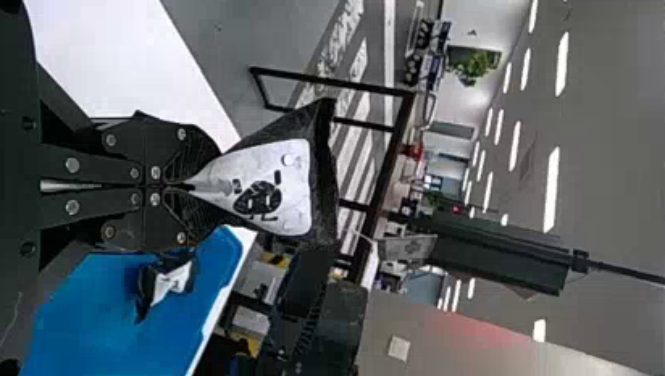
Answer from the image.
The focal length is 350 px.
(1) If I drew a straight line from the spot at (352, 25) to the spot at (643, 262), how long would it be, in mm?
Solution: I get 3226 mm.
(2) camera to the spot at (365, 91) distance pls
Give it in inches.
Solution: Roughly 71.8 in.
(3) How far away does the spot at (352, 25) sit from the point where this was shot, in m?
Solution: 3.544 m or so.
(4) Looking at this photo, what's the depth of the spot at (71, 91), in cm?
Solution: 36.1 cm.
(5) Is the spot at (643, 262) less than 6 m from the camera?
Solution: Yes
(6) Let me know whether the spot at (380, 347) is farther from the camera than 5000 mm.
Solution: No
